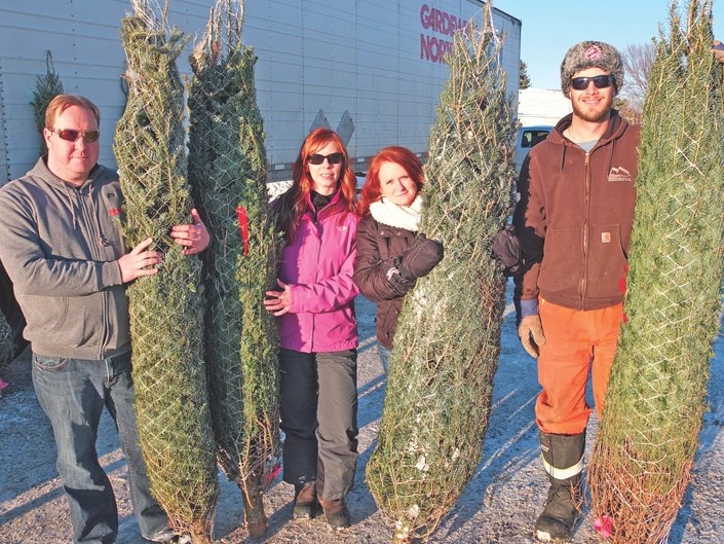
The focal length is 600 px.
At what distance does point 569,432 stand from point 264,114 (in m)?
6.35

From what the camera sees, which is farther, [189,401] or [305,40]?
[305,40]

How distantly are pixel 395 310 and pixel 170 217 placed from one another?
1.23 m

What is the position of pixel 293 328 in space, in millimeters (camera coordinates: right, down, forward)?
(-366, 300, 3164)

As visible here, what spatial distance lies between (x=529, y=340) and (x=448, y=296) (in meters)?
0.78

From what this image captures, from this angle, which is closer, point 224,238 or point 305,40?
point 224,238

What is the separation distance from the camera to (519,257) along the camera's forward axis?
112 inches

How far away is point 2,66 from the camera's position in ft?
17.7

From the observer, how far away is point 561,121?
3184 millimetres

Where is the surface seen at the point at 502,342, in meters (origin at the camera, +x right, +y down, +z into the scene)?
(1.56, 0.78, 6.62)

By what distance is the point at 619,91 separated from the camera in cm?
308

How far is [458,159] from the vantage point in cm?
275

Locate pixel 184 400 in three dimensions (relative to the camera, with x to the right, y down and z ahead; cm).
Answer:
(-82, 59, 275)

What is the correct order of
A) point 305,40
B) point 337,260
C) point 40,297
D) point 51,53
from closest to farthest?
point 40,297 < point 337,260 < point 51,53 < point 305,40

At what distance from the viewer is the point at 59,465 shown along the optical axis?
2.79 metres

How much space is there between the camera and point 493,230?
2.81 m

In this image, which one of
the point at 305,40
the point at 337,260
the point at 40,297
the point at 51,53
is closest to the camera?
the point at 40,297

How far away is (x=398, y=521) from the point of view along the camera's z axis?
9.95 ft

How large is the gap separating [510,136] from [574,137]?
461mm

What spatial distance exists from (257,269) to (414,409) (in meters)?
1.02

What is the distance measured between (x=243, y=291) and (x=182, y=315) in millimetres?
324

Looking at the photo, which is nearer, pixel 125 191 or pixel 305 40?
pixel 125 191

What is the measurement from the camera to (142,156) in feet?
8.37
